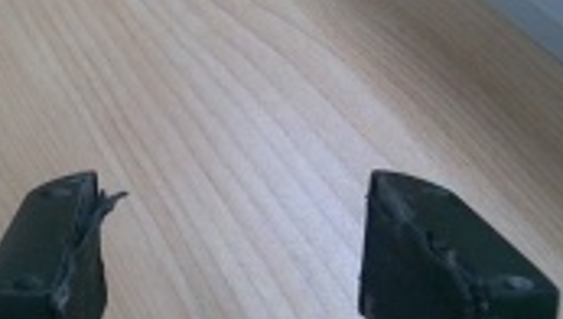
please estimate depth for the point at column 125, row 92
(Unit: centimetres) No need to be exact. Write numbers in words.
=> twenty-two centimetres
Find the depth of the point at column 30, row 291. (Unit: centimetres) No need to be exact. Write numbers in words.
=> seven centimetres
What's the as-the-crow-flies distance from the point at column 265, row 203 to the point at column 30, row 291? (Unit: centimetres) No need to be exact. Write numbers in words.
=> thirteen centimetres
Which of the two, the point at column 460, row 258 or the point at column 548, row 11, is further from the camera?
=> the point at column 548, row 11
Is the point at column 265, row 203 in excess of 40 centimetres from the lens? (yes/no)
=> no
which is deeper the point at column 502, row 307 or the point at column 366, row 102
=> the point at column 366, row 102
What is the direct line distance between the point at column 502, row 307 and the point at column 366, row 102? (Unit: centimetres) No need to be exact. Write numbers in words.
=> fifteen centimetres
